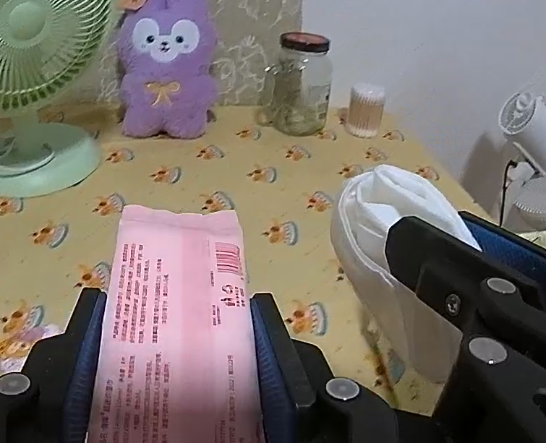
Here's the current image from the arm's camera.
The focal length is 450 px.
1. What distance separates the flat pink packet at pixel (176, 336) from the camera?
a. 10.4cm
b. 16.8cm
a
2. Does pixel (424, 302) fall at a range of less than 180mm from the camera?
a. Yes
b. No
a
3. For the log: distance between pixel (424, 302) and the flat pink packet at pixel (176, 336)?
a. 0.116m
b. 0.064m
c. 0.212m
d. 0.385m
b
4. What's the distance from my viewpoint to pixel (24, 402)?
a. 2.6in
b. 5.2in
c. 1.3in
a
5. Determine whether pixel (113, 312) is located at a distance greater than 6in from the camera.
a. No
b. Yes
a
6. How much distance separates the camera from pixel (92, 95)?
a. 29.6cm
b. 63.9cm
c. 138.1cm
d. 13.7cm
b
